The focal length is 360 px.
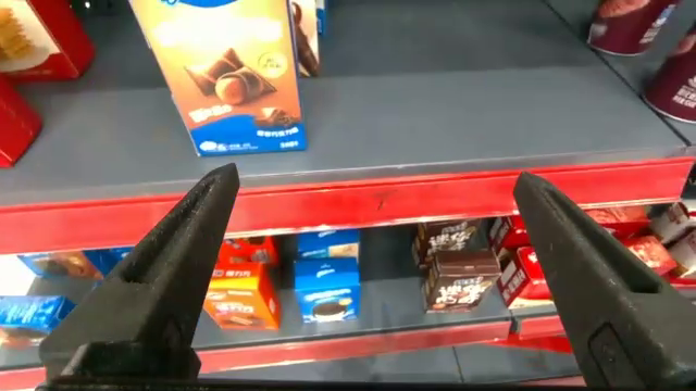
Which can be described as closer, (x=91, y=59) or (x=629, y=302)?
(x=629, y=302)

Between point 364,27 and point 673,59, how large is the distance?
296 millimetres

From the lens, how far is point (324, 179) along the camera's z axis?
0.28m

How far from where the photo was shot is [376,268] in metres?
0.69

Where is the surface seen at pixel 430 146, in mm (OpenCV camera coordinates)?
(69, -44, 298)

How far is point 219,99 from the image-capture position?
254 mm

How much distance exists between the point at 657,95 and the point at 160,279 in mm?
416

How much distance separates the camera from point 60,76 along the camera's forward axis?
360 millimetres

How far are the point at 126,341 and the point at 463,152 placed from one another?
27.3cm

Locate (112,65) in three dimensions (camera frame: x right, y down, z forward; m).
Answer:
(-0.252, -0.143, 0.380)

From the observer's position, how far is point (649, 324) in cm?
6.7

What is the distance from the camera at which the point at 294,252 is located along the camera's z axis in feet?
2.26

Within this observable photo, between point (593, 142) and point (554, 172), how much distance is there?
0.05 m

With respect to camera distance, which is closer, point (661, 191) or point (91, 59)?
point (661, 191)

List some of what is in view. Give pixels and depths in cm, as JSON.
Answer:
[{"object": "blue biscuit box", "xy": [327, 291], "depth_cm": 54.8}]

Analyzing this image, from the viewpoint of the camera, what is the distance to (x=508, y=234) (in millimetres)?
627

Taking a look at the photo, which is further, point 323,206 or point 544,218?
point 323,206

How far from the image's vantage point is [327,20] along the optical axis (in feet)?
1.43
